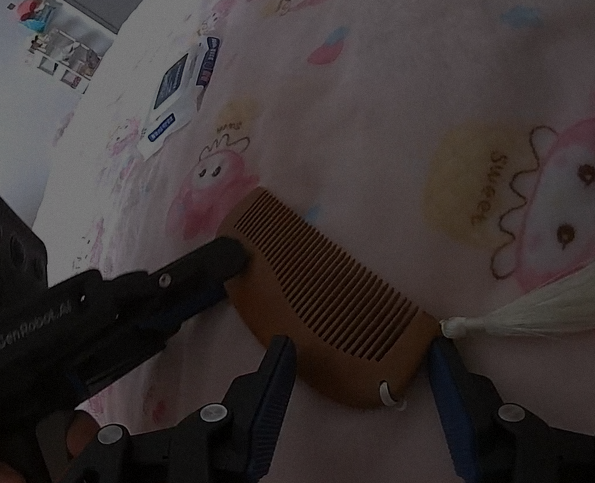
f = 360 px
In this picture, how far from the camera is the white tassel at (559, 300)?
The distance from the camera to the white tassel at (559, 300) comes out to 3.1 inches.
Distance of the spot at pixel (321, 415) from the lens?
The estimated depth of the spot at pixel (321, 415) from the camera is 4.5 inches.
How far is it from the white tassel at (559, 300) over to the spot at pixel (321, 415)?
The white tassel at (559, 300) and the spot at pixel (321, 415) sit about 3.3 inches from each other.
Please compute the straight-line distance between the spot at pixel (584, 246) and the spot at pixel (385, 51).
From the spot at pixel (584, 246) to the spot at pixel (385, 51) it is 5.2 inches.
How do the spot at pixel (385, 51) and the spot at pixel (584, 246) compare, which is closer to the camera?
Between the spot at pixel (385, 51) and the spot at pixel (584, 246), the one that comes first in depth is the spot at pixel (584, 246).
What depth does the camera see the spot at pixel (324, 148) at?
Along the camera's viewing axis, the spot at pixel (324, 148) is 6.4 inches out.
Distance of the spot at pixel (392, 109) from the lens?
The spot at pixel (392, 109) appears at a camera distance of 5.6 inches.
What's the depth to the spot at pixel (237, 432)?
The range from the camera to the spot at pixel (237, 432) is 2.9 inches.
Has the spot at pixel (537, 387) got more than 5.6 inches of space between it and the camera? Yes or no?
no
